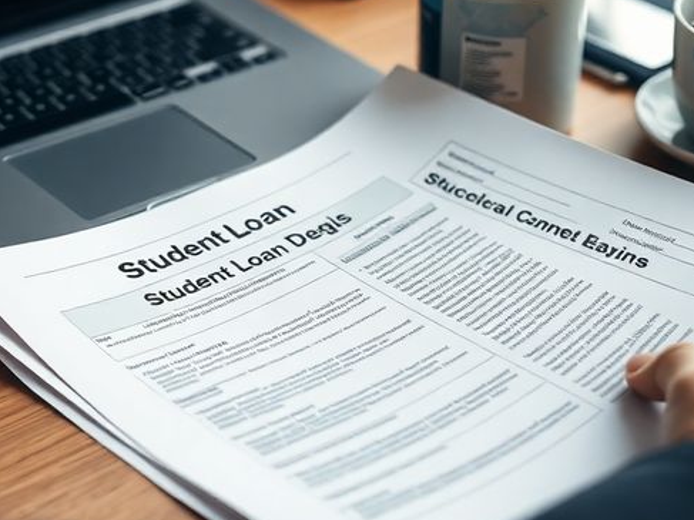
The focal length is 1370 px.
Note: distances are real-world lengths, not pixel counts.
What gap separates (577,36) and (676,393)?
330 millimetres

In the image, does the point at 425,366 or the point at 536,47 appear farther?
the point at 536,47

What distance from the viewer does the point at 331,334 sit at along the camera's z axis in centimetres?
72

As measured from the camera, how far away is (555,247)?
2.58 ft

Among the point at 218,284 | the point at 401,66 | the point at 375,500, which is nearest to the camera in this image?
the point at 375,500

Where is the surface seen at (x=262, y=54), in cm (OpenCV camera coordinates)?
(-6, -15, 99)

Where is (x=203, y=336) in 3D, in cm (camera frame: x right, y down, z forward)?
(-8, 4, 72)

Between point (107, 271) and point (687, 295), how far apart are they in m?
0.32

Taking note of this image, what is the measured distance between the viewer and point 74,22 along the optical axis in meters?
1.02

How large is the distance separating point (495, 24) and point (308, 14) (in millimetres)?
253

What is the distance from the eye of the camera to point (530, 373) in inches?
27.3

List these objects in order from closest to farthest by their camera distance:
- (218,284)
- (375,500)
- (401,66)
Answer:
(375,500), (218,284), (401,66)

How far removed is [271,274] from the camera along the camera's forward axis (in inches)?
30.2

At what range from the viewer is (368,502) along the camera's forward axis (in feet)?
2.01

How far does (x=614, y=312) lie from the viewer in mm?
737

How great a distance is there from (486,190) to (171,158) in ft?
0.67

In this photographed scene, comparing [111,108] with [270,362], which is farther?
[111,108]

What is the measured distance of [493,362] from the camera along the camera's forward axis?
0.70m

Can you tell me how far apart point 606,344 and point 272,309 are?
0.58 feet

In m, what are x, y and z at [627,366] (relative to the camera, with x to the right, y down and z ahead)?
(0.14, 0.05, 0.68)

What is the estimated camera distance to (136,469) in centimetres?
65

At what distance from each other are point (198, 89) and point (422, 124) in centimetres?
17
